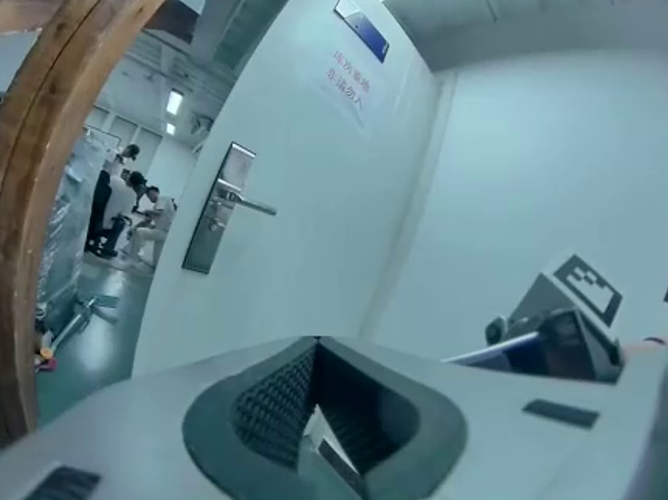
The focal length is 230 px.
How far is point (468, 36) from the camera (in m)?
1.055
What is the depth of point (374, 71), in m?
0.796
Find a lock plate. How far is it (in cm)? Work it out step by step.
Location: (222, 206)
Opposite edges: (207, 272), (255, 153)
Apparent span = √((255 − 207)² + (272 − 153)²) = 128 px
Real span ≈ 33.4 cm
Depth = focal length × real span ÷ apparent span = 230 × 33.4 ÷ 128 = 60.0 cm
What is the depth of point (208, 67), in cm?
230.4
